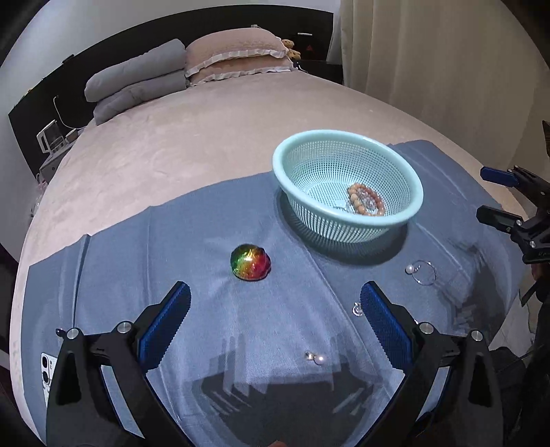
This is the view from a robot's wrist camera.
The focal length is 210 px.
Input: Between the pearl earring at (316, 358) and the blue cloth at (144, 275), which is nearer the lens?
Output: The pearl earring is in front.
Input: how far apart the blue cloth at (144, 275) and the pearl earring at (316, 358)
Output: The distance is about 226 millimetres.
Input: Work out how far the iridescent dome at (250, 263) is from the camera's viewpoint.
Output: 228 millimetres or so.
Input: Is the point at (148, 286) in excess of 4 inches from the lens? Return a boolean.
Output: True
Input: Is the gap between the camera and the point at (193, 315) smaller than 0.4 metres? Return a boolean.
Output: True
